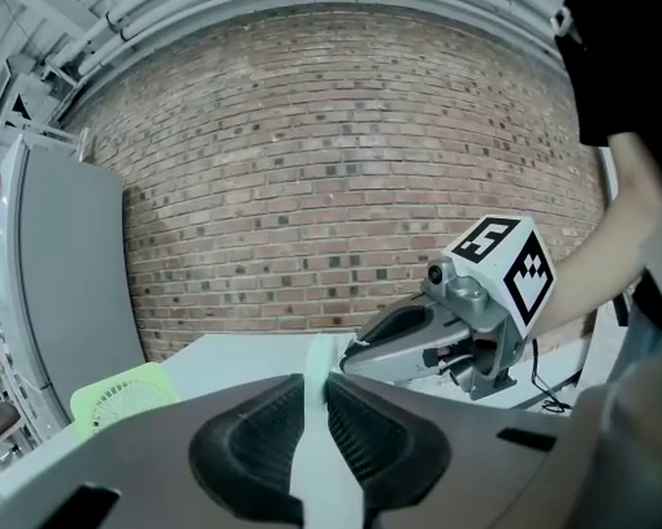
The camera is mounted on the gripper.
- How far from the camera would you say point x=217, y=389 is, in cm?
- 32.6 cm.
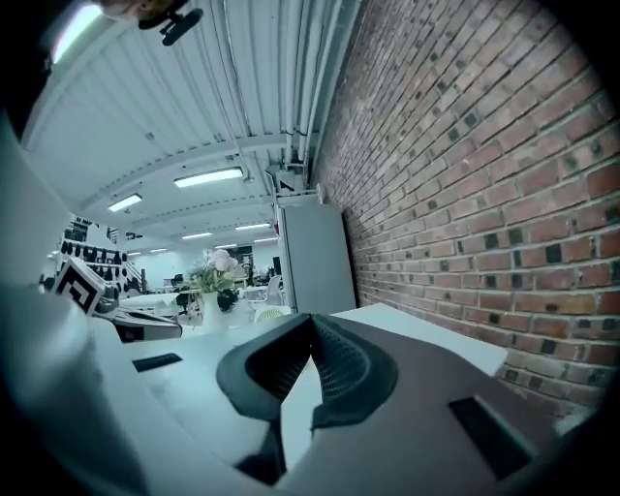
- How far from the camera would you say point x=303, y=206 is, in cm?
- 121.9 cm.
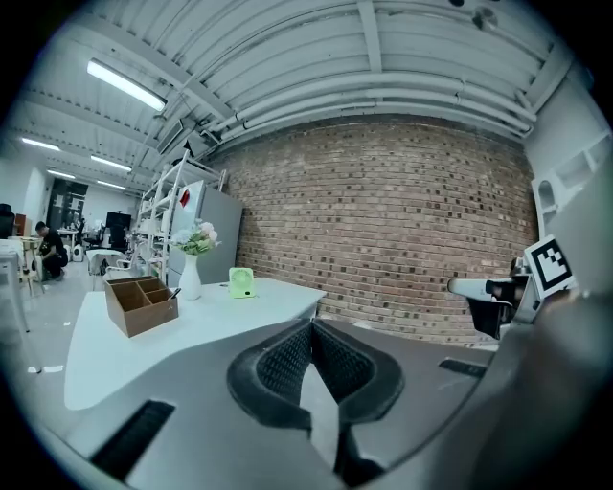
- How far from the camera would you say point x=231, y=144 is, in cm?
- 189.2 cm.
